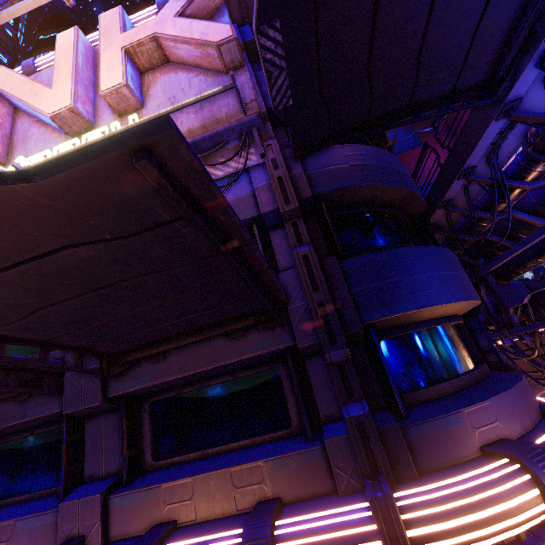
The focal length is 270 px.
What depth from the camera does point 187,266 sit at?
3.26 meters

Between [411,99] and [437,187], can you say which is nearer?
[411,99]

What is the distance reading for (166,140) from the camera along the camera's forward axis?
1634 millimetres

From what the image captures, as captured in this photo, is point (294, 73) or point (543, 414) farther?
point (543, 414)

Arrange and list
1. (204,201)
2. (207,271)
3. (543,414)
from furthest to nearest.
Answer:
(543,414) > (207,271) > (204,201)

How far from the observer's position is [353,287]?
207 inches

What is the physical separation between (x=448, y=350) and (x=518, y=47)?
565 centimetres

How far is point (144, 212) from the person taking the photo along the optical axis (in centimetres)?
220

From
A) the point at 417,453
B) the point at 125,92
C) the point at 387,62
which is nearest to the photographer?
the point at 417,453

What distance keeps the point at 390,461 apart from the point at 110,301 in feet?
15.4

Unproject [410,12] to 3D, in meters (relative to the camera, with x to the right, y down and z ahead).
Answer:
(2.08, -3.93, 4.11)

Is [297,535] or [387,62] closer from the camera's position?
[297,535]

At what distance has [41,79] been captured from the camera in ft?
27.0

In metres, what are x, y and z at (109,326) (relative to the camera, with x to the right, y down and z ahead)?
(-2.63, 0.87, 4.40)

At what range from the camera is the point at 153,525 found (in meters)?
4.65

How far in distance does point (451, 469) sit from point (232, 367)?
3.89m

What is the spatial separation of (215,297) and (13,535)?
19.8ft

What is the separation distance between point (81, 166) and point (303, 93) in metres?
4.41

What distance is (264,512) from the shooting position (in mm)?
4004

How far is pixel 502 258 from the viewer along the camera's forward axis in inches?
336

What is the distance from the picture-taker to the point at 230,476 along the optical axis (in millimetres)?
4648

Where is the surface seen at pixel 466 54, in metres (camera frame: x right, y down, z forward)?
(3.50, -3.94, 4.93)

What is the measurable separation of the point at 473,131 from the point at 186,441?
31.2 feet
